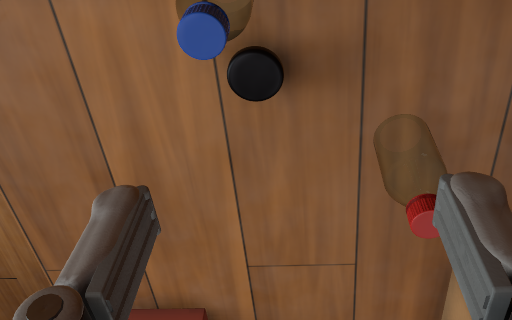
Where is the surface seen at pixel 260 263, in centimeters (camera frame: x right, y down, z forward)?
(0.6, 13.5, 61.3)

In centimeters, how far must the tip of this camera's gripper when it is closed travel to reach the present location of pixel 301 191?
42.1

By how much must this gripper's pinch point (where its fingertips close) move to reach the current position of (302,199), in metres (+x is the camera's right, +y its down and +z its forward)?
(0.045, 0.035, 0.425)

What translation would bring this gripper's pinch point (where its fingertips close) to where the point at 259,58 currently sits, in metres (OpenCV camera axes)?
(-0.006, -0.099, 0.293)

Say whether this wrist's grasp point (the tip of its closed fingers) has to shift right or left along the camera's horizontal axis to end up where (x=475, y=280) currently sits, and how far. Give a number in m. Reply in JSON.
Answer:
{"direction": "right", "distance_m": 0.033}

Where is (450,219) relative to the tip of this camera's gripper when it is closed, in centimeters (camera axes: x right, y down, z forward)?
(3.4, 0.3, -1.6)

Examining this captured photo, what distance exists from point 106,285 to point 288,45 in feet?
1.22

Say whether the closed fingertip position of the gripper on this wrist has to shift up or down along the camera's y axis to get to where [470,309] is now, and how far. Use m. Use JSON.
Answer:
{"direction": "down", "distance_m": 0.020}

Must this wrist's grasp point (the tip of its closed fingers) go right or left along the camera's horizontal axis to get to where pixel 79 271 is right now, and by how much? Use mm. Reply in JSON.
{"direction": "left", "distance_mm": 45}

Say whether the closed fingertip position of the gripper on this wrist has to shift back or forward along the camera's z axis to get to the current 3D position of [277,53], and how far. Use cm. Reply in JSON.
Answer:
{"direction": "forward", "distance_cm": 32.1}

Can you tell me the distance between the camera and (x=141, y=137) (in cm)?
50.6

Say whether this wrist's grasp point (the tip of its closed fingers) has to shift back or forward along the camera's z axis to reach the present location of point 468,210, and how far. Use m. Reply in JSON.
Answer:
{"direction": "back", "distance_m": 0.020}

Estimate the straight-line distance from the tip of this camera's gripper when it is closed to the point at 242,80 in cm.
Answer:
31.8

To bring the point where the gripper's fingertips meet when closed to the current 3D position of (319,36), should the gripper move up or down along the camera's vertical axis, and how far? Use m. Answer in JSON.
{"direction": "up", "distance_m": 0.122}

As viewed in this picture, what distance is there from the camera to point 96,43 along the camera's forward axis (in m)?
0.45

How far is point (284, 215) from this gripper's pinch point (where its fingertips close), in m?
0.45

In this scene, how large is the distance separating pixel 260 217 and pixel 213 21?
0.32 metres

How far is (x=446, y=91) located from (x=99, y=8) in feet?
1.09

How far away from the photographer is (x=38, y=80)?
47.2 centimetres

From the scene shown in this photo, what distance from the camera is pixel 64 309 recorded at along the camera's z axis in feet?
0.29
